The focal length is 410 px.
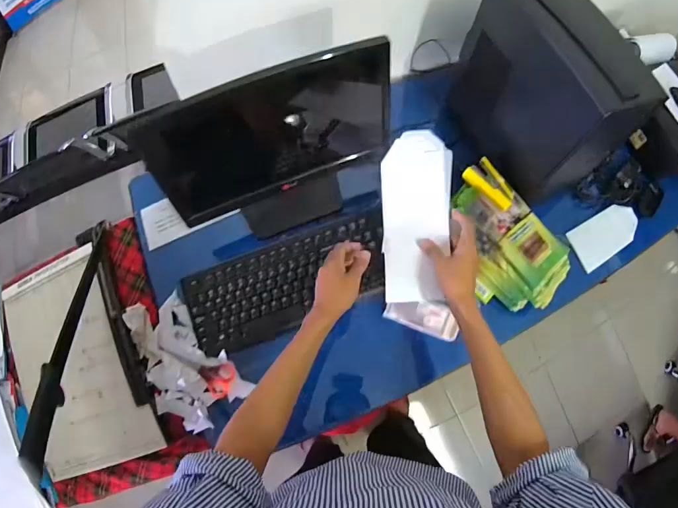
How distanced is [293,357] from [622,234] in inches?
29.52

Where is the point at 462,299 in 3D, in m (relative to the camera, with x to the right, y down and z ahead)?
(0.156, 0.060, 0.499)

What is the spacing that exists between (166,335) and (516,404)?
0.568 m

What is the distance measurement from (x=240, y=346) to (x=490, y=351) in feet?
1.333

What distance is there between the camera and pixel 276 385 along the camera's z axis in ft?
1.444

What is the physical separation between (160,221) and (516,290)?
0.663 m

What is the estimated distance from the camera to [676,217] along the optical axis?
2.504 feet

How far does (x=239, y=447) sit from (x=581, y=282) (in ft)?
2.317

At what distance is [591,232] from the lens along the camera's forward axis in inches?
28.81

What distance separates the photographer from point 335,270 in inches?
21.49

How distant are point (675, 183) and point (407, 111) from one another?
73.2 cm

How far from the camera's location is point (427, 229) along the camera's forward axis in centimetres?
59.6

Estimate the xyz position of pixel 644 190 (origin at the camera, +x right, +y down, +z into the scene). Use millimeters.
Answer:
(714, -141, 745)

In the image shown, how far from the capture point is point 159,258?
721 mm

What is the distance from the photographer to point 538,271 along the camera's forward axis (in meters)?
0.632

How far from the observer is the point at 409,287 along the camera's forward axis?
0.588 meters

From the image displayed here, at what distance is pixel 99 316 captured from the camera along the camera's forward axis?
650 mm

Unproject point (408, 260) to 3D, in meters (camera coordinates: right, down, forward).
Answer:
(0.102, 0.009, 0.593)
